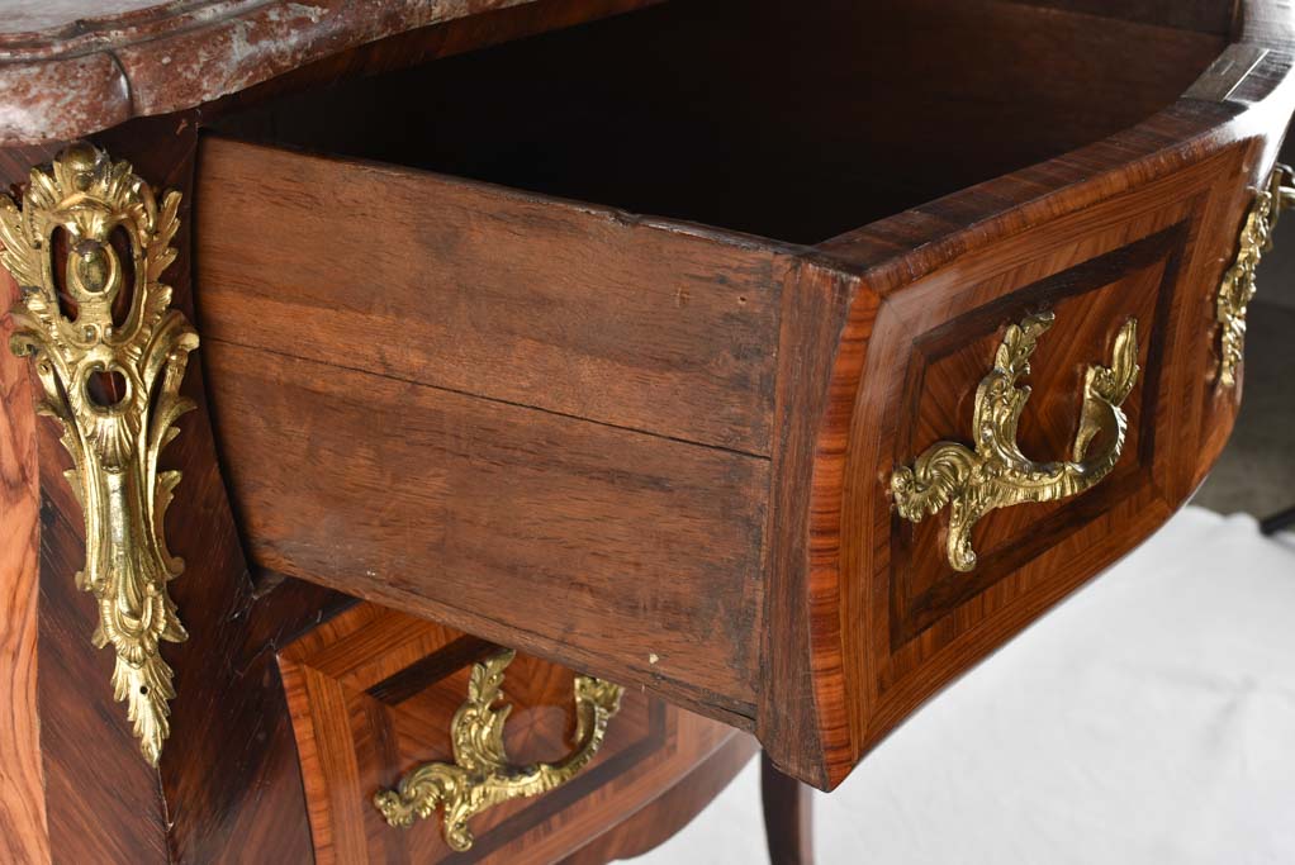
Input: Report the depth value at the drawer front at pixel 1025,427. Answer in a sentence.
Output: The range from the camera to the drawer front at pixel 1025,427 is 43.2 inches.
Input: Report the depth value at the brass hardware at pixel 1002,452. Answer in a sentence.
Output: The brass hardware at pixel 1002,452 sits 41.7 inches from the camera.
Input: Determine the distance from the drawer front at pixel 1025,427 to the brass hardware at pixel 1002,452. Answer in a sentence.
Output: Measured point to point, the drawer front at pixel 1025,427 and the brass hardware at pixel 1002,452 are 1.7 inches apart.
